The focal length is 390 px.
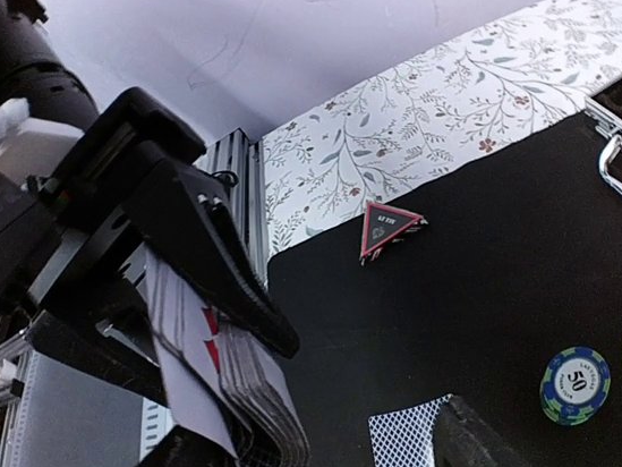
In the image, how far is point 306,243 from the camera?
38.4 centimetres

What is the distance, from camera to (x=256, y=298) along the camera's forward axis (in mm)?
129

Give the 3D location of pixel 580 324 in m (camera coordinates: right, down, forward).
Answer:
(0.176, 0.061, 0.206)

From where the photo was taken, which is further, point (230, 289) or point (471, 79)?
point (471, 79)

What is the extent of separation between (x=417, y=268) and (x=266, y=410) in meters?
0.23

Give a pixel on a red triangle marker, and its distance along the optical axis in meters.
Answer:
(389, 228), 0.329 meters

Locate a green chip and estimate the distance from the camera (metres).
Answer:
(573, 383), 0.167 metres

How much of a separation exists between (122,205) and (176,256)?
22mm

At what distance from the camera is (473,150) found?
343 millimetres

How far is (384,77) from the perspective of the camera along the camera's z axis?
0.50 m

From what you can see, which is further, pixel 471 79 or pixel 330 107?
pixel 330 107

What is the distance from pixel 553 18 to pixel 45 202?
0.58 meters

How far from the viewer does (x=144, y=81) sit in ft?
1.79

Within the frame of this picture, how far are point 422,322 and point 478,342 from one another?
4.7 cm

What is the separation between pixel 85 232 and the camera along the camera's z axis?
10.6 centimetres

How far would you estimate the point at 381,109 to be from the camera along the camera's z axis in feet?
1.50

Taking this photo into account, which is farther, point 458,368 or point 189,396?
point 458,368

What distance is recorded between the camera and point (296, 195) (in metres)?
0.44

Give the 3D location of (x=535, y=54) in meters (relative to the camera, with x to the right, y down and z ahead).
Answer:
(0.270, -0.214, 0.376)
